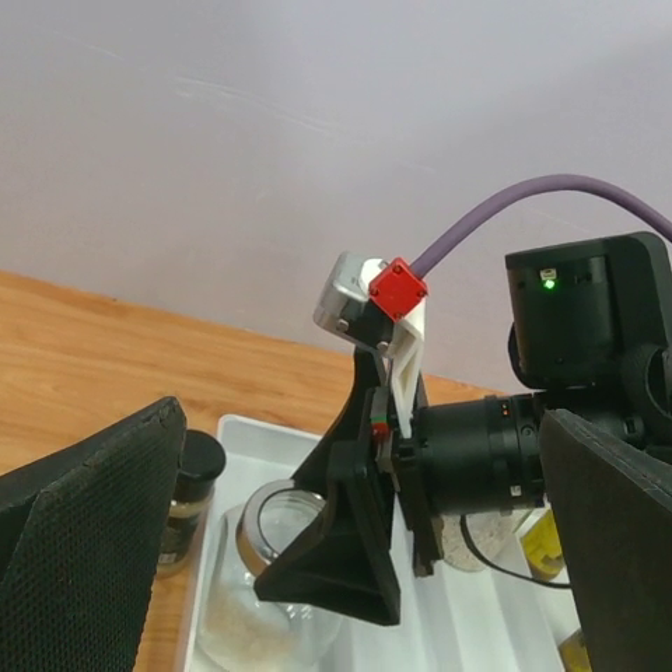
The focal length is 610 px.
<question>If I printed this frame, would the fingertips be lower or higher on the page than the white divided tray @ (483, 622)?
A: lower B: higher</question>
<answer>B</answer>
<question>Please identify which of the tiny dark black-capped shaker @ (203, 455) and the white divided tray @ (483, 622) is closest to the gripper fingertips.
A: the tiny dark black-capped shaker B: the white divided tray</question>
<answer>A</answer>
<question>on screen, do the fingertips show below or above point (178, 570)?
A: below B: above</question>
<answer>B</answer>
